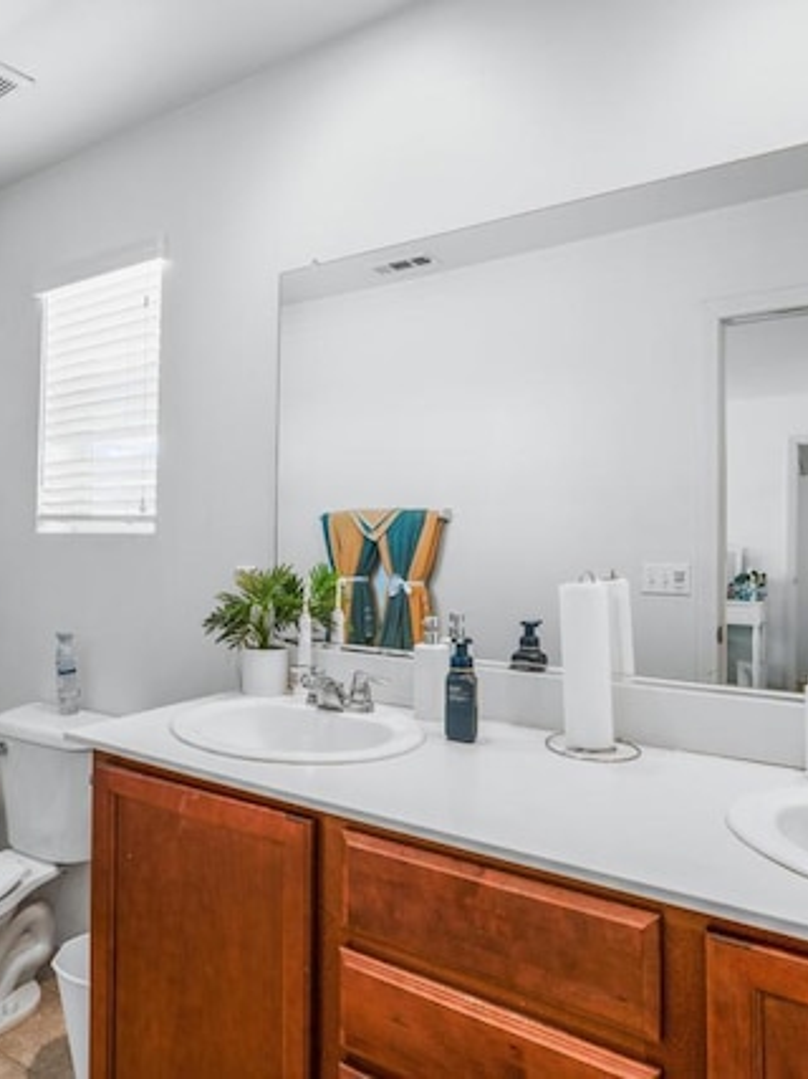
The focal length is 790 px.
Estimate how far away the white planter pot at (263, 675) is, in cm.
178.7
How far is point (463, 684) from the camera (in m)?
1.402
